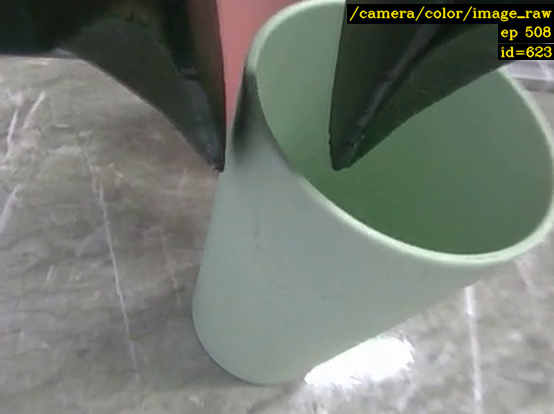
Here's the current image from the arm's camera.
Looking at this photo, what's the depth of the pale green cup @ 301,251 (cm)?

13.8

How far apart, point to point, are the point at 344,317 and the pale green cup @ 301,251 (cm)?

2.9

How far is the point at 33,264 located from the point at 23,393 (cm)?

5.1

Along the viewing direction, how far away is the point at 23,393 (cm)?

20.1

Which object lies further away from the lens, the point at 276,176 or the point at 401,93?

point at 276,176

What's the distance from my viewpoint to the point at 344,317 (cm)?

15.6

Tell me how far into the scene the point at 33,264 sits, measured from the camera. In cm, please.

22.9

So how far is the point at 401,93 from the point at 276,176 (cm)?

3.8

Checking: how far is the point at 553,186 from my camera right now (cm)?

15.2

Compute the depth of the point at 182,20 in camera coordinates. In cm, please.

7.3

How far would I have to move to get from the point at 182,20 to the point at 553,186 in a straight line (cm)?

11.5

